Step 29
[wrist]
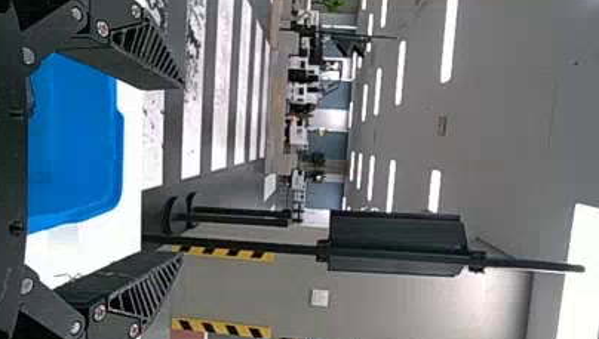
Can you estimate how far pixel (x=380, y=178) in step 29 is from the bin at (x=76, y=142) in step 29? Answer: 7.15 meters
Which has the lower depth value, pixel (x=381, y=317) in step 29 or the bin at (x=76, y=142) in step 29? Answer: The bin at (x=76, y=142) in step 29
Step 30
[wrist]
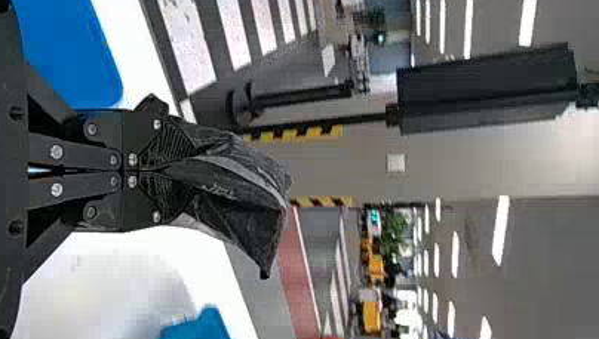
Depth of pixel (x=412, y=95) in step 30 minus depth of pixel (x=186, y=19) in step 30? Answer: -0.40 meters
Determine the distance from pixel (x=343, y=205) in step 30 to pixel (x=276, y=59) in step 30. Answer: 1.83 meters
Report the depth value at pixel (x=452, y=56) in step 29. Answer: 4.05 meters
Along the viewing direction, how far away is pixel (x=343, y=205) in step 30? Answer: 2.67 meters
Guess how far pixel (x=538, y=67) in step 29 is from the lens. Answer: 2.44 meters
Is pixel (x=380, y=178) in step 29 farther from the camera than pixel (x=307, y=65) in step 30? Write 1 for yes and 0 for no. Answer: 1
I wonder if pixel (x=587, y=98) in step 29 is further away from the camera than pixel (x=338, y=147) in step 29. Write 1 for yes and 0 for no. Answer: 0
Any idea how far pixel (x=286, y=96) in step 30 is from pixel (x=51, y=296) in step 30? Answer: 2.35 meters
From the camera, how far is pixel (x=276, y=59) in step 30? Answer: 3.51 meters
